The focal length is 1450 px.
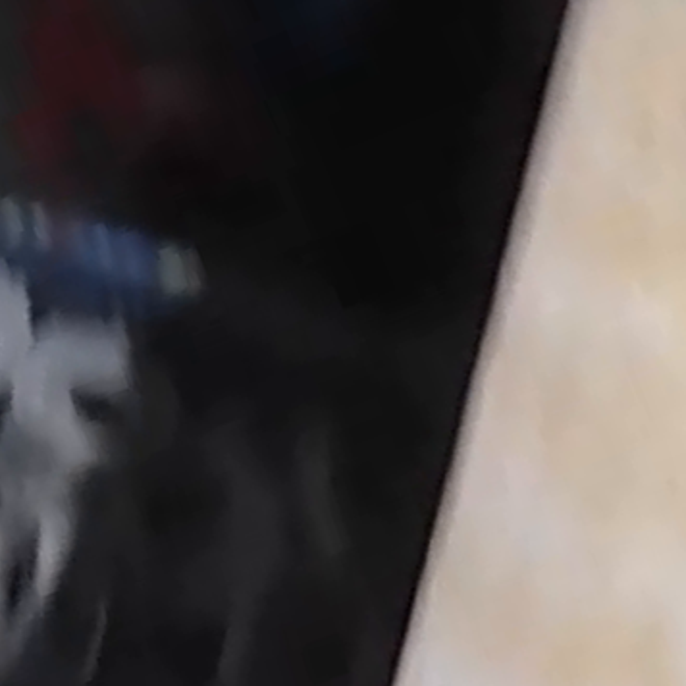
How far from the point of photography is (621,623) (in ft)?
1.45

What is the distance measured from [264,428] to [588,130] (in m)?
0.52

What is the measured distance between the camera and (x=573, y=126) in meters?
0.54

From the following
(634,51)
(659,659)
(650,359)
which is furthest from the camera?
(634,51)

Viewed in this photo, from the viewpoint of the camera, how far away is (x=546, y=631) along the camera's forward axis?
0.44 metres

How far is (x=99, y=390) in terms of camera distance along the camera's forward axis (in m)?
0.97

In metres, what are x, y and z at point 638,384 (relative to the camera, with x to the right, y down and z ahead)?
(0.097, 0.013, 0.486)

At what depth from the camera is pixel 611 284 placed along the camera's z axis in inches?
19.90

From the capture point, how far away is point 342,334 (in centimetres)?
102.0

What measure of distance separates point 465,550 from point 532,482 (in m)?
0.03

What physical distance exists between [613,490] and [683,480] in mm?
22

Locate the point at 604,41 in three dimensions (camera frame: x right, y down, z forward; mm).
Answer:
(100, -116, 556)

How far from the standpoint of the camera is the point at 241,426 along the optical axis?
3.329ft

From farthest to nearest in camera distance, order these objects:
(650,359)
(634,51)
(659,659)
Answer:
1. (634,51)
2. (650,359)
3. (659,659)

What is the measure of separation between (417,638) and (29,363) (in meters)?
0.57

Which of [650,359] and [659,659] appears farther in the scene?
[650,359]

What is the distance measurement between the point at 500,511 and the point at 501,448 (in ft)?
0.07

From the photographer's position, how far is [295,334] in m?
1.02

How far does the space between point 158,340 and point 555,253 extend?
55.0 centimetres

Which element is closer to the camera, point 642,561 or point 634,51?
point 642,561

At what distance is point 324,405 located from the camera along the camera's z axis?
101.4cm

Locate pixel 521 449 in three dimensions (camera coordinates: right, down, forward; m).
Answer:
(0.056, 0.034, 0.467)
